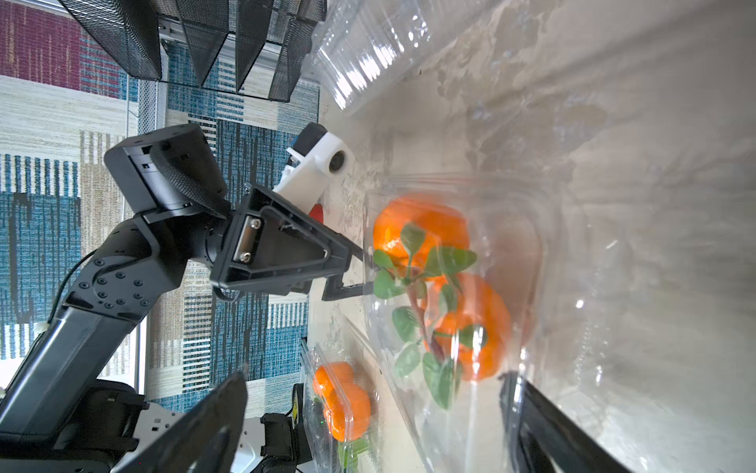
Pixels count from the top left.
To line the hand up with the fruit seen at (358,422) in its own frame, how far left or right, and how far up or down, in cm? left: 2.2cm, down: 26.4cm
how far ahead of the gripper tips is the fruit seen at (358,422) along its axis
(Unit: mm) 140mm
